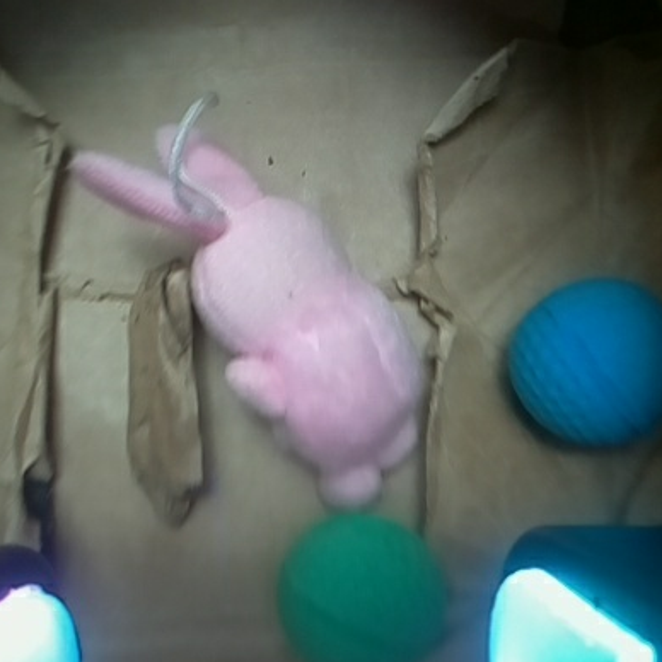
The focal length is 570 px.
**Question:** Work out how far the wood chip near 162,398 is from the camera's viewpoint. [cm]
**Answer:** 13.4 cm.

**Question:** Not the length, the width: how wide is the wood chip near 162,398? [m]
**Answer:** 0.017 m.

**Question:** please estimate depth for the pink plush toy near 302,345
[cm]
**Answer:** 11.9 cm.

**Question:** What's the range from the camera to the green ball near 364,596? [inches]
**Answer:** 4.7 in.

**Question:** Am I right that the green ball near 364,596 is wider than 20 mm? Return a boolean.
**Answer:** True

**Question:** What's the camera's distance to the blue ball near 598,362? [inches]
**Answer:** 4.7 in.

